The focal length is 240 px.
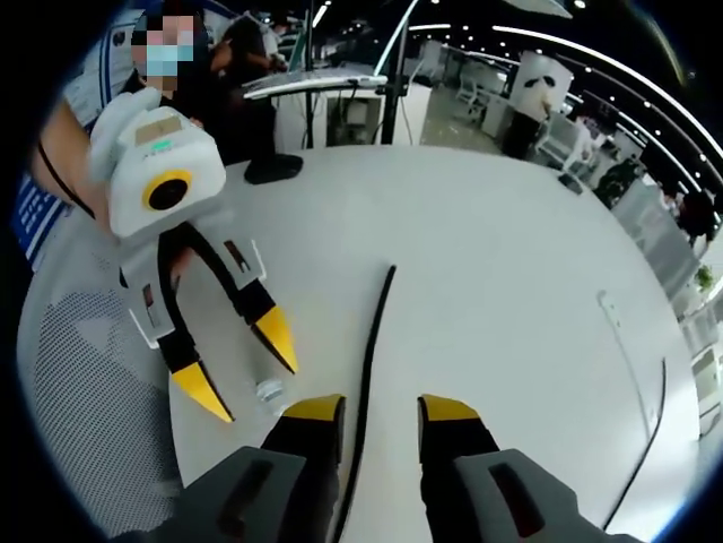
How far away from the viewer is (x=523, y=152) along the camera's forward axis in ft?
7.644

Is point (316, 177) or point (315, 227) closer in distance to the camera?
point (315, 227)

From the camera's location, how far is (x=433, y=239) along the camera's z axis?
287 millimetres

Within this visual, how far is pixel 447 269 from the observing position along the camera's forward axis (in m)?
0.259

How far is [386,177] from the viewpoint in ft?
1.205

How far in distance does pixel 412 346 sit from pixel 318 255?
13.8 centimetres

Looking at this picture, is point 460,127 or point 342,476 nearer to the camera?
point 342,476

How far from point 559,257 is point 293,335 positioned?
0.402 meters

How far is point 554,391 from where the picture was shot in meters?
0.177

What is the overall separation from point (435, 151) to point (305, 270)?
1.371ft

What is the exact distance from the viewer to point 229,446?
5.16 inches

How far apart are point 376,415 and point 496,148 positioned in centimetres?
357.1

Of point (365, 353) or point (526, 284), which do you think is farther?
point (526, 284)

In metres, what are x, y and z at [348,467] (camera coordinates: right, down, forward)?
(-0.018, 0.138, 0.137)

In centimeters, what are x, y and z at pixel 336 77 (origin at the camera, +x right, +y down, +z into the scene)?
(-6.6, -36.7, 31.1)

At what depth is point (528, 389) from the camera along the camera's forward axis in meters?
0.180

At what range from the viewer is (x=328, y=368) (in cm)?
18.5
